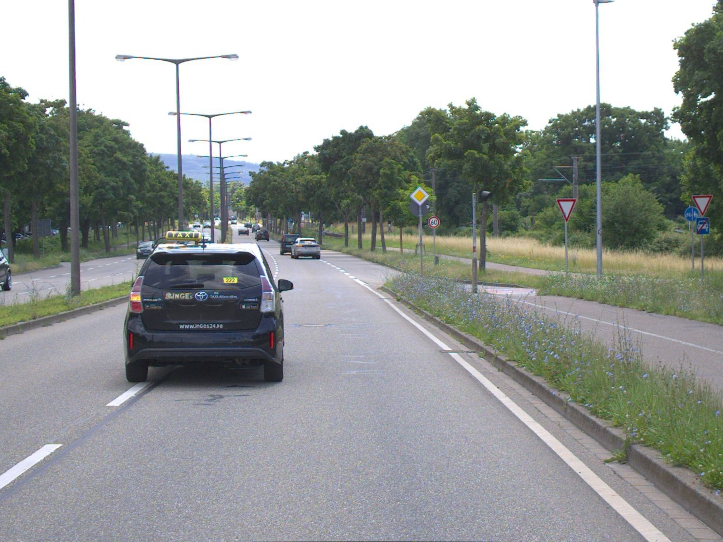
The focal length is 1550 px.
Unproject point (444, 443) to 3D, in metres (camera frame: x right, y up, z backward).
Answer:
(0.66, -1.35, -12.18)

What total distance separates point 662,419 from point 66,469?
4.17 m

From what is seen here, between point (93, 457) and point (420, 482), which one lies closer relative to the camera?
point (420, 482)

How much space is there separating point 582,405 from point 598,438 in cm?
122

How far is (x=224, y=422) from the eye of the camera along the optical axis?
1348 centimetres

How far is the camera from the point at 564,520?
8.74m

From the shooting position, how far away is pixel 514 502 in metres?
9.34

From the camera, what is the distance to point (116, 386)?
55.4ft

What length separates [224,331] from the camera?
629 inches

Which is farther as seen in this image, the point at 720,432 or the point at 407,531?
the point at 720,432

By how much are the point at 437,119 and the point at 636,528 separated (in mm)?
64513

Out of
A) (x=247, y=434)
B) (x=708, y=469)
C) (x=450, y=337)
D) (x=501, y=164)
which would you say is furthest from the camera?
(x=501, y=164)

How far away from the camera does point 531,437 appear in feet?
41.1

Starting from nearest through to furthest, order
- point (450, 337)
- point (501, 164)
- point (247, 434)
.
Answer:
point (247, 434), point (450, 337), point (501, 164)

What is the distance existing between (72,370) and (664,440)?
33.3ft

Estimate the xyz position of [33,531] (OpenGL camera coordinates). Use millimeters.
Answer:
(-1771, -1396, -8367)

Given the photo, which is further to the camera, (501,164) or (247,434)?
(501,164)

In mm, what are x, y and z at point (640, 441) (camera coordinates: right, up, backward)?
(1989, -1206, -11053)

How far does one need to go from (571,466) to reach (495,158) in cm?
5898

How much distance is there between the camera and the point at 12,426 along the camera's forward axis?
13043 mm

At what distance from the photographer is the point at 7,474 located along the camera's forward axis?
1041 cm

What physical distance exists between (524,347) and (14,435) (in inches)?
346

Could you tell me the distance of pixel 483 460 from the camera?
11.2 metres
